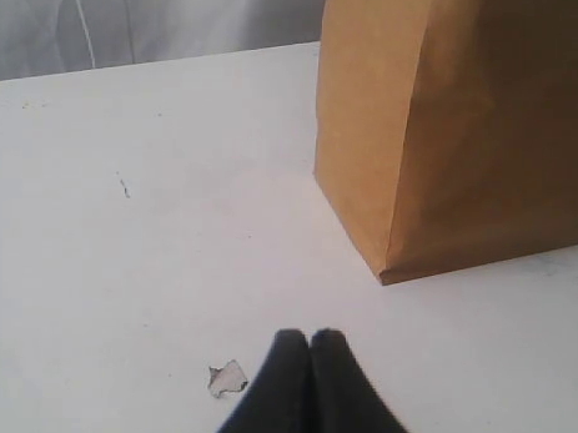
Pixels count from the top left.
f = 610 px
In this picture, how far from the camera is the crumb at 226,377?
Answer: Roughly 13.2 inches.
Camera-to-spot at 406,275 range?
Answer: I'd estimate 15.5 inches.
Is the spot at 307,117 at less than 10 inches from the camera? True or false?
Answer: False.
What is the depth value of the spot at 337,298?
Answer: Somewhere near 15.2 inches.
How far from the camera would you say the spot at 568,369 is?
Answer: I'd estimate 13.3 inches.
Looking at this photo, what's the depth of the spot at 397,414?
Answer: Somewhere near 12.3 inches.
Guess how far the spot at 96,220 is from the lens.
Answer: Close to 18.0 inches.
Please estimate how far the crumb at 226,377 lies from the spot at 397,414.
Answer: Approximately 3.6 inches.
